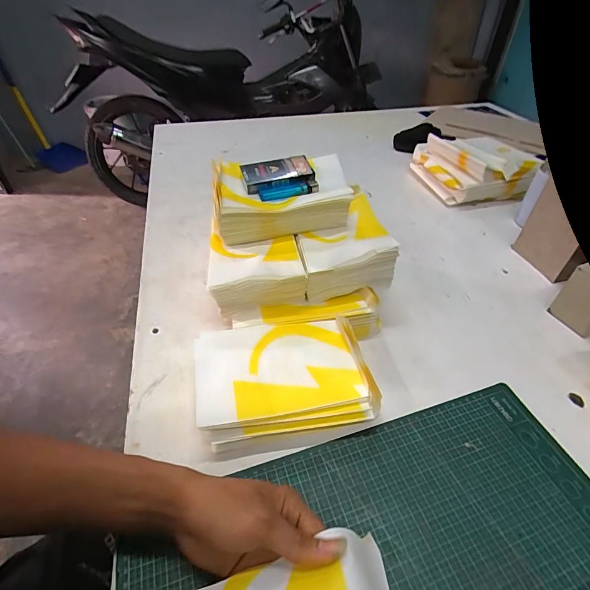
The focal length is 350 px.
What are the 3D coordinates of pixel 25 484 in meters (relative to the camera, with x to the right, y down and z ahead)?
(-0.219, 0.154, 0.289)

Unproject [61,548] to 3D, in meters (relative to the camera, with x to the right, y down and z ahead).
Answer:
(-0.256, 0.278, 0.389)

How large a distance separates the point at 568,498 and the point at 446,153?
0.73m

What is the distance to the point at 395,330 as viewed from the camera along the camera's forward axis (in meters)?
0.51

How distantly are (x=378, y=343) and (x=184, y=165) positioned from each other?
2.738 ft

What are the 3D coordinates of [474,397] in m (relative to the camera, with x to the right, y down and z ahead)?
(0.218, 0.124, 0.429)

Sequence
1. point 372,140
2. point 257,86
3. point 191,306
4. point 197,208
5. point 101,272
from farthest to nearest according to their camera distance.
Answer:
1. point 257,86
2. point 101,272
3. point 372,140
4. point 197,208
5. point 191,306

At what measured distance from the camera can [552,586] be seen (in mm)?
298

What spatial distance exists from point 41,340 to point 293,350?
136.6 cm

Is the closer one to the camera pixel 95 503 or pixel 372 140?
pixel 95 503

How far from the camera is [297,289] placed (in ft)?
1.48

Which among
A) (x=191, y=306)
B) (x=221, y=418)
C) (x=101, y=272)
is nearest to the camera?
(x=221, y=418)

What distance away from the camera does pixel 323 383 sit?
38.1 centimetres

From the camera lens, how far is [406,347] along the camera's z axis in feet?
1.61

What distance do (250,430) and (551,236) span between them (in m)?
0.58

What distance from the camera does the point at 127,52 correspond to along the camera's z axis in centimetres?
198.8

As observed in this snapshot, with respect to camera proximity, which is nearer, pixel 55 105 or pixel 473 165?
pixel 473 165

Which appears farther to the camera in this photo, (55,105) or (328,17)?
(55,105)

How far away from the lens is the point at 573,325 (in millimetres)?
520

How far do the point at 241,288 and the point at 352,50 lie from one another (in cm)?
201.4

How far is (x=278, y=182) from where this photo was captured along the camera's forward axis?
0.48 metres

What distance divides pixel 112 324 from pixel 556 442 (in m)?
1.44

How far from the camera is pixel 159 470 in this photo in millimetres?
294
